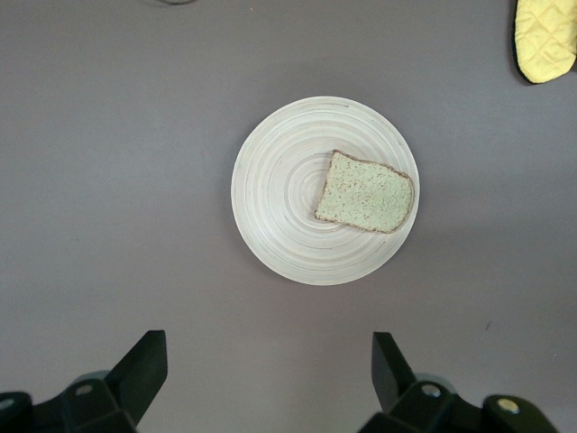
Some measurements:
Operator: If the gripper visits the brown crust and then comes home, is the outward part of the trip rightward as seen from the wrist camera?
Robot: yes
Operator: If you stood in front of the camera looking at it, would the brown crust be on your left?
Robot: yes
